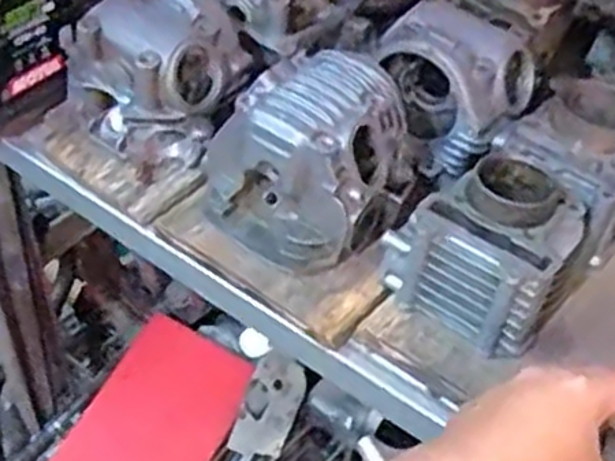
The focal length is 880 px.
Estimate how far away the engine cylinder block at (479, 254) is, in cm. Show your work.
Edge pixels: (541, 166), (441, 328)
Actual size ≈ 13.0 cm
Apparent size = √((541 − 441)² + (328 − 166)²) = 190 px
Depth = focal length × actual size ÷ apparent size = 880 × 13.0 ÷ 190 = 60.2 cm
